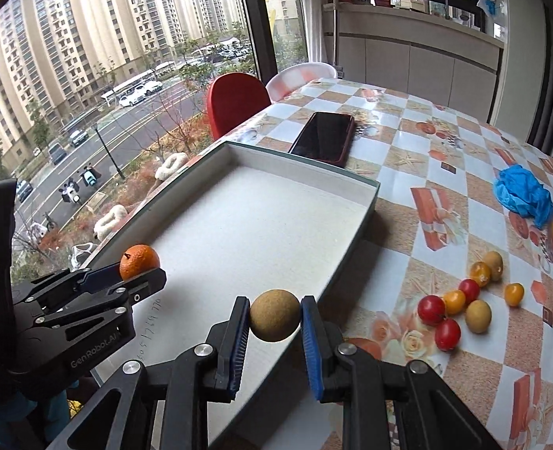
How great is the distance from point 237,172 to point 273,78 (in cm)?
114.0

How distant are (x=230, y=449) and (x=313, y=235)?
20.0cm

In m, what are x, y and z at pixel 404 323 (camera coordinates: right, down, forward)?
(0.103, 0.077, 0.161)

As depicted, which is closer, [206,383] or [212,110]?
[206,383]

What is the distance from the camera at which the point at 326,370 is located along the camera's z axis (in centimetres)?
6.7

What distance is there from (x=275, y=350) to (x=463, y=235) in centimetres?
22.7

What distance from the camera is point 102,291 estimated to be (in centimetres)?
12.6

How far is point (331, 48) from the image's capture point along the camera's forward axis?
4.103ft

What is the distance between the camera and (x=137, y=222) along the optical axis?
23.8 cm

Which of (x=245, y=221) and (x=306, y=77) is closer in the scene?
(x=245, y=221)

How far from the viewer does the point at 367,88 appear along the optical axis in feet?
1.69

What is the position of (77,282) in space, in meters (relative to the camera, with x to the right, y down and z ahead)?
(-0.158, 0.042, 0.139)

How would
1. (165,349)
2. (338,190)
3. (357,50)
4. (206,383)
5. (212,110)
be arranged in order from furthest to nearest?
(357,50) → (212,110) → (338,190) → (165,349) → (206,383)

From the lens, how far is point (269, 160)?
29.4cm

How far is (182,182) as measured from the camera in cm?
27.6

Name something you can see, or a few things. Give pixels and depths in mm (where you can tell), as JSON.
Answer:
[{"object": "blue glove", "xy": [523, 195]}, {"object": "black phone", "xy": [325, 136], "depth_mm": 345}, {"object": "round brown fruit", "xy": [275, 315], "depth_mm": 102}, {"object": "mandarin", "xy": [139, 261], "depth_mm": 166}]

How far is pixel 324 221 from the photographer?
24.0 cm

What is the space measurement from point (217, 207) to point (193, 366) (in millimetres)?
223
